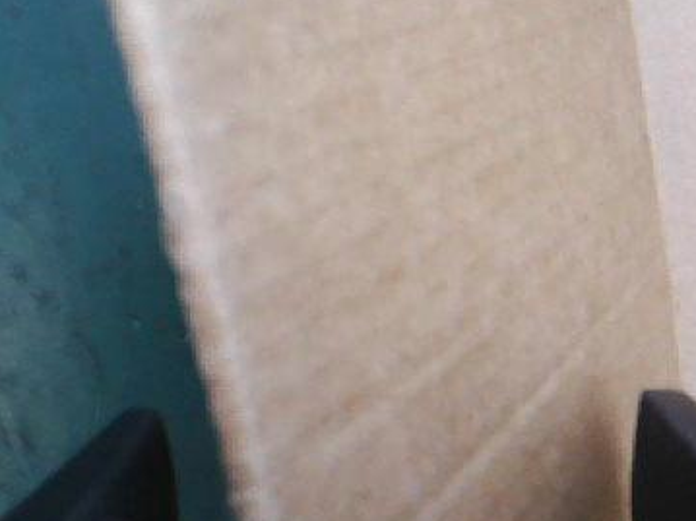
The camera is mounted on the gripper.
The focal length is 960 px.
- Is the spot at (61,448) less than 20 in from the camera? Format: JSON
- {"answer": true}
- Is the spot at (501,179) less than 8 in from the camera? Format: JSON
- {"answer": true}
- Is the spot at (691,61) less than 5.3 in from the camera? Format: JSON
- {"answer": false}
- Is the spot at (586,0) less than 3 in from the camera? Format: JSON
- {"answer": false}
